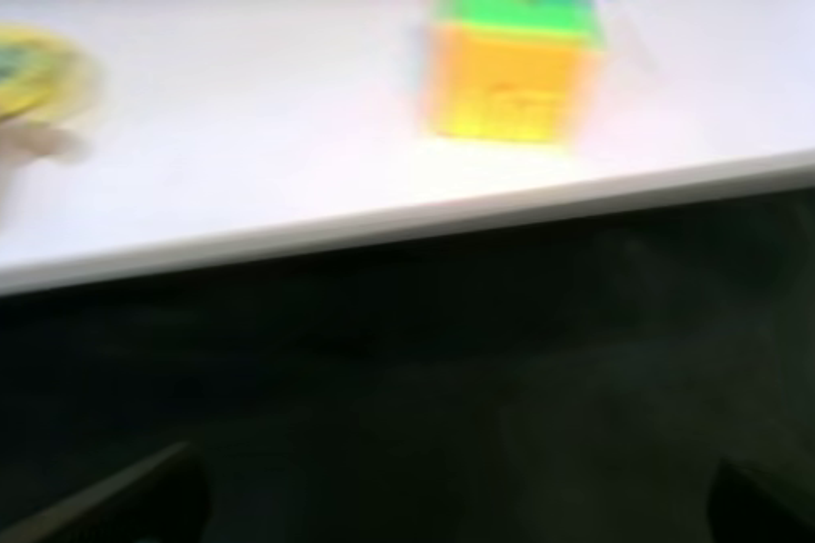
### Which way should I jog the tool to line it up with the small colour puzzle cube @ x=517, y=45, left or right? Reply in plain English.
In the photo, the small colour puzzle cube @ x=517, y=45 is found to the right of the gripper.

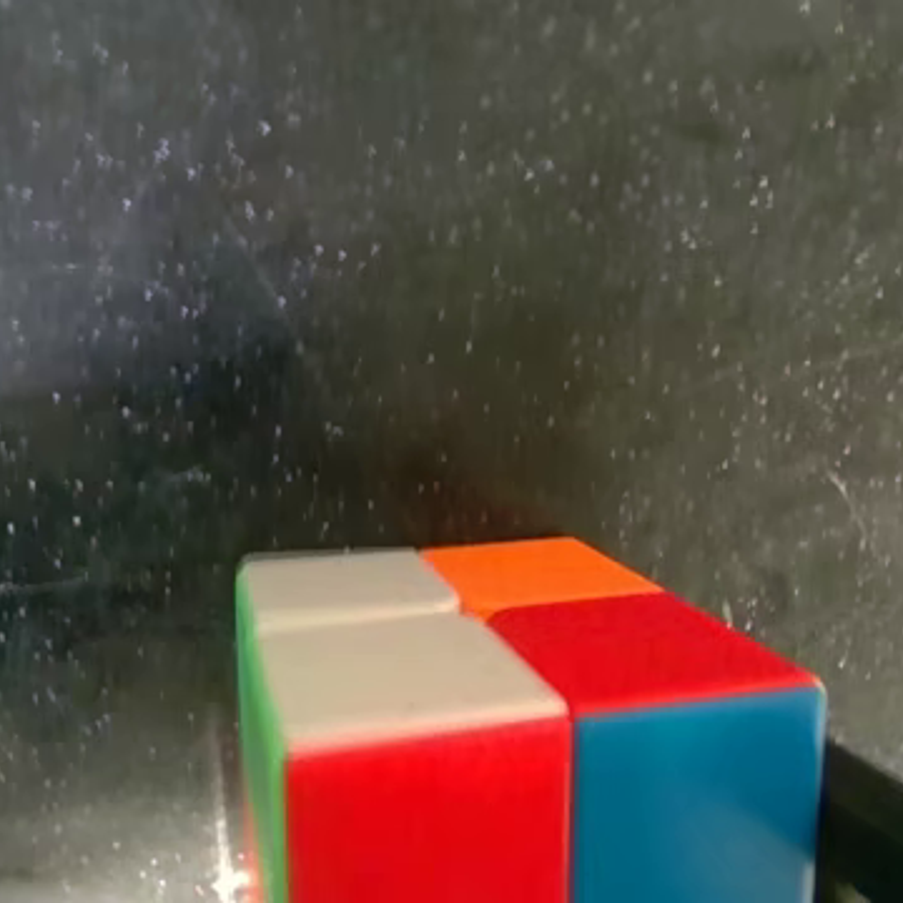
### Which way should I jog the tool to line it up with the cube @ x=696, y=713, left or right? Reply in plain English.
In the photo, the cube @ x=696, y=713 is found to the right of the gripper.

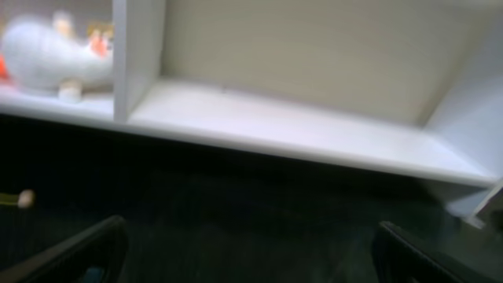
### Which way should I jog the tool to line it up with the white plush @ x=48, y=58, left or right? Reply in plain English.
In the photo, the white plush @ x=48, y=58 is found to the left of the gripper.

